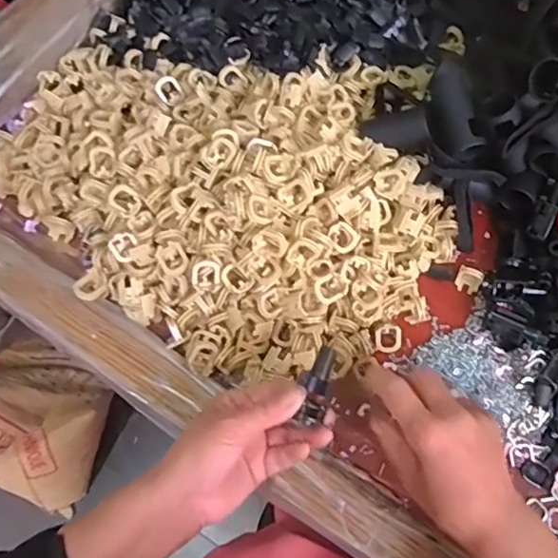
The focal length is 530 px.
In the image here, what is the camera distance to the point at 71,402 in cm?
96.2

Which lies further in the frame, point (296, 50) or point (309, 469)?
point (296, 50)

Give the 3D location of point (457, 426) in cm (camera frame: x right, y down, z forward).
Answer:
(11.2, 9.2, 31.8)

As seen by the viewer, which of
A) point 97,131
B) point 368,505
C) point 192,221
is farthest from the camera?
point 97,131

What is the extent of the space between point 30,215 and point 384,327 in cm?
32.4

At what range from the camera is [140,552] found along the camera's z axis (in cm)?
33.6

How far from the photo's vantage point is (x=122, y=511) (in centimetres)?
33.5

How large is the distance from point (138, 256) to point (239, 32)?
0.762 ft

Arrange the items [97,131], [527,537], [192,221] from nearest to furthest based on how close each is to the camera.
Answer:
[527,537] < [192,221] < [97,131]

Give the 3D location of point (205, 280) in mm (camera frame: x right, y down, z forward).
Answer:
(-56, 2, 438)

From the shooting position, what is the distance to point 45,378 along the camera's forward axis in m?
0.944

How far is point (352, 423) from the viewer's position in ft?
1.397

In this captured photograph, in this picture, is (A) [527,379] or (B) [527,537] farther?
(A) [527,379]

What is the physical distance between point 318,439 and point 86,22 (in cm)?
44.8

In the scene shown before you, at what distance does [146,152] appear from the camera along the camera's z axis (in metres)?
0.469

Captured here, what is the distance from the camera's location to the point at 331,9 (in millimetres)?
505

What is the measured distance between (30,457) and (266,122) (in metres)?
0.778

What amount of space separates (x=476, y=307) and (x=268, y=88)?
0.889 ft

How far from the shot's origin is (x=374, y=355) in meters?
0.438

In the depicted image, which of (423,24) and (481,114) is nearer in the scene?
(481,114)

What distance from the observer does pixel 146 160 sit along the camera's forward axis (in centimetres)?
47.0

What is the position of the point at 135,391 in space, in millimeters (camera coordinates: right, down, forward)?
(-111, 89, 437)

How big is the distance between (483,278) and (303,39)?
274 millimetres
